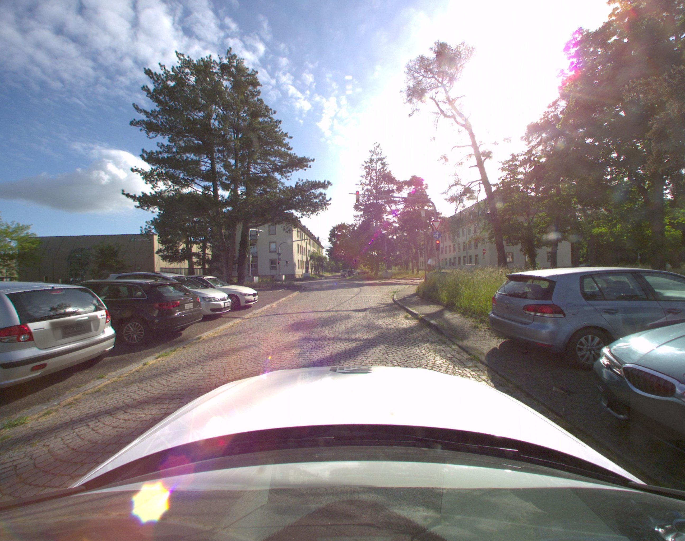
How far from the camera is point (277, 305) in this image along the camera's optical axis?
1264 cm

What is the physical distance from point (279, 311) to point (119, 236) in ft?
200

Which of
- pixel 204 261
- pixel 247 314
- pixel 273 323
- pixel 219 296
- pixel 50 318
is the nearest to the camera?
pixel 50 318

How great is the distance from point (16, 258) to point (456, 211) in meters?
49.2

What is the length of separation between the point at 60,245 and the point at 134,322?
2809 inches

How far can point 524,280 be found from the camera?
4.56 metres

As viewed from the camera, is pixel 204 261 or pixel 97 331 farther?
pixel 204 261

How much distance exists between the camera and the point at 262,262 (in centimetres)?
5207

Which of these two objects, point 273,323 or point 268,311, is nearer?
point 273,323

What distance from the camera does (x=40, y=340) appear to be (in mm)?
3338

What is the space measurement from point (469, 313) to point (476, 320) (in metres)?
0.76

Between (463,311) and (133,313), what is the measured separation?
28.1ft

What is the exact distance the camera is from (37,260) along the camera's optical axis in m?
32.4

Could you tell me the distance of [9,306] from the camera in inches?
128

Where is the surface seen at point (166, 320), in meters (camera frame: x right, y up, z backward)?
(-4.08, -1.14, -5.78)

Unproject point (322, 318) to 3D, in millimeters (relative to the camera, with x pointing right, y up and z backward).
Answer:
(-798, -1580, -8347)

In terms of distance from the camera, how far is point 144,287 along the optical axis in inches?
234

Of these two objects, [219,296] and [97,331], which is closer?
[97,331]

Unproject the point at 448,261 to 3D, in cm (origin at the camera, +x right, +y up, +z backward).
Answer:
(2919, 226, -7394)

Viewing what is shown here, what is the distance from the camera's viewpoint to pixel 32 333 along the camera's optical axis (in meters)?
3.27

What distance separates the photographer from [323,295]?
626 inches

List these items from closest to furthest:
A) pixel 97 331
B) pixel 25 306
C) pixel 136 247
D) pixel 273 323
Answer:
pixel 25 306, pixel 97 331, pixel 273 323, pixel 136 247

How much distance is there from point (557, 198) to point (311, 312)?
21234 mm
